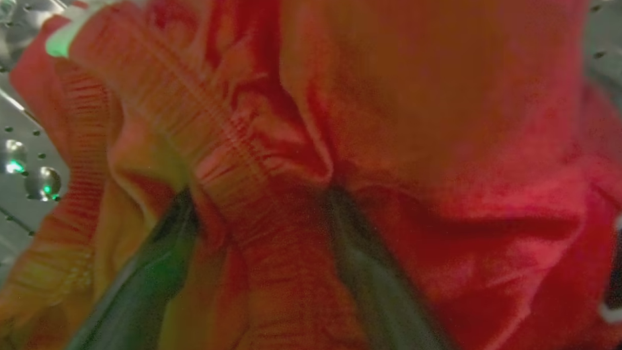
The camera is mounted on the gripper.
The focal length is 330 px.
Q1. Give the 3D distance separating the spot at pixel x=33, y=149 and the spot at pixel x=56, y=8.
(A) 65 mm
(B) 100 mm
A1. B

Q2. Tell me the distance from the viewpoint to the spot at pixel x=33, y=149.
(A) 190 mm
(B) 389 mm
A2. A

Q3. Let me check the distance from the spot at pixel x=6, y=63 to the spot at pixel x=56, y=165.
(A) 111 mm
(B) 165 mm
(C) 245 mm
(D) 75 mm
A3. D

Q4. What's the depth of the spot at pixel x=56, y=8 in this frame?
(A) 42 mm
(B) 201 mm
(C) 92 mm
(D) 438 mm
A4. B

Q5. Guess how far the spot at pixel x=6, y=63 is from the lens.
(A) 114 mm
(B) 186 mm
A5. B

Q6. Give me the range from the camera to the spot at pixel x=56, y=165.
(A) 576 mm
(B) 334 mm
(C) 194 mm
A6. C

